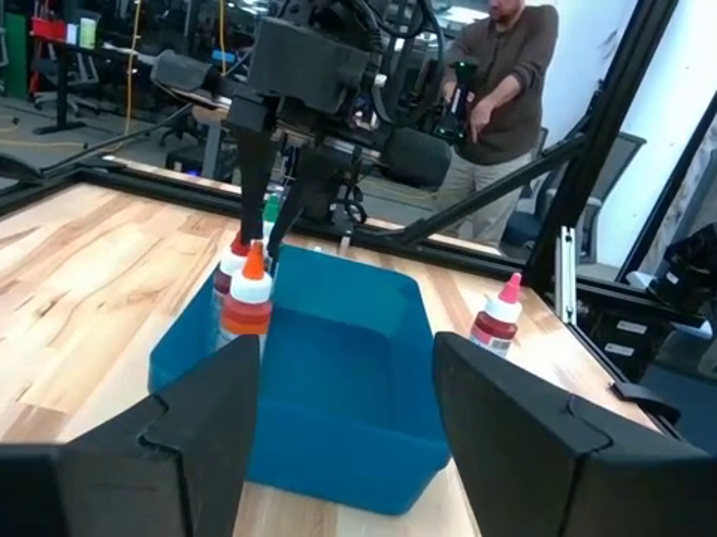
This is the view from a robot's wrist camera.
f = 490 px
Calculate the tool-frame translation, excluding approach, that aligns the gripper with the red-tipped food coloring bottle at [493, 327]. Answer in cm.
Go 14.7 centimeters to the right and 12.7 centimeters down.
